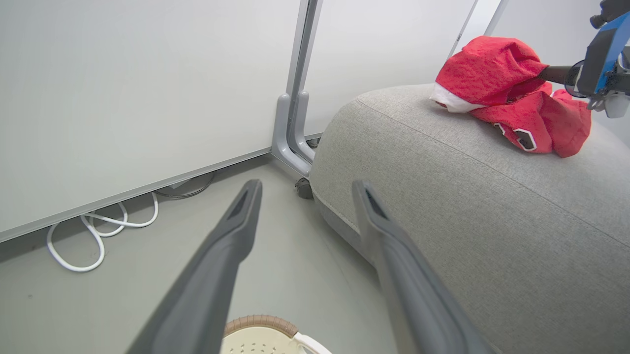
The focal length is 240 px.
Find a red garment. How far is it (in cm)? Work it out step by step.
Pixel: (488, 74)
Edge pixels: (464, 47), (577, 152)
Apparent size = sqrt((577 - 464)**2 + (152 - 47)**2) = 154 px
True size ~ 20.9 cm
Depth = focal length * true size / apparent size = 240 * 20.9 / 154 = 32.6 cm
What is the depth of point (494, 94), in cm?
34.2
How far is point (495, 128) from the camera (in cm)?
35.3
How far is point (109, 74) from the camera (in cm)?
35.5
